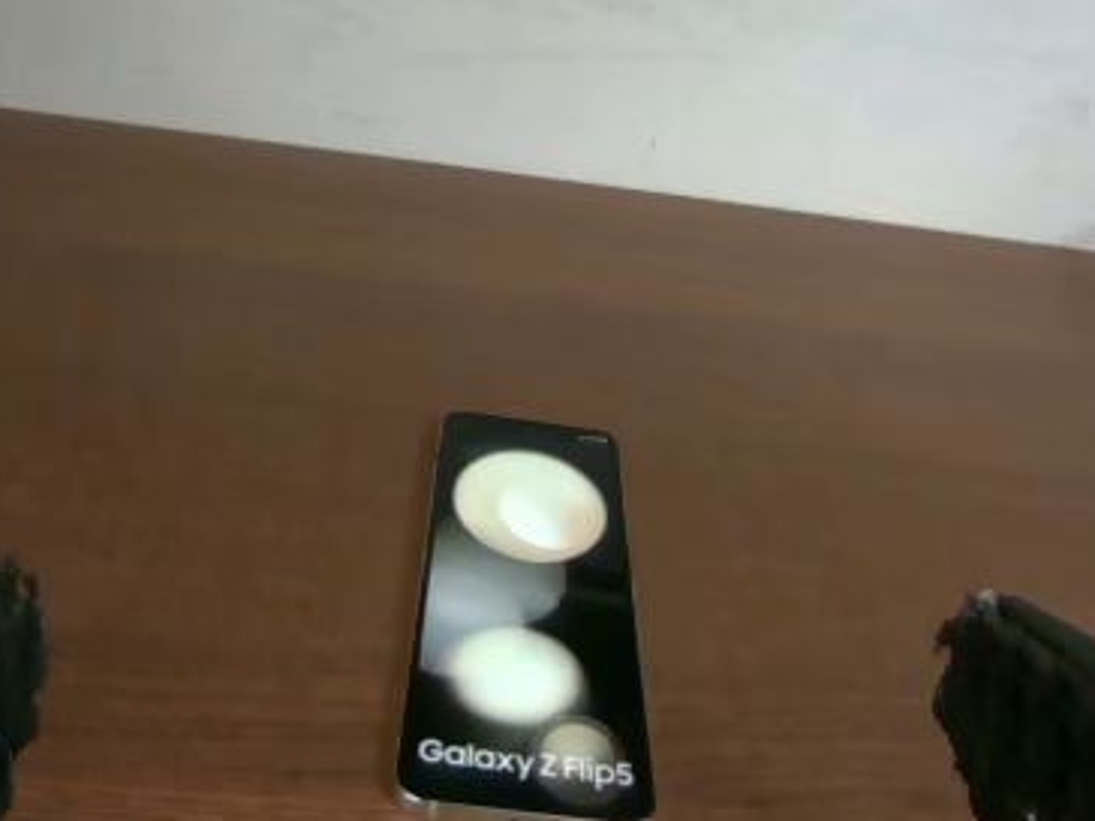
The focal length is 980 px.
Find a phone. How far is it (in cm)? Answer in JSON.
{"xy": [521, 747], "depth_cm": 27.4}
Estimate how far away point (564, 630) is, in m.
0.312
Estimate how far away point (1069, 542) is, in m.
0.395
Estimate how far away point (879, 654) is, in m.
0.328
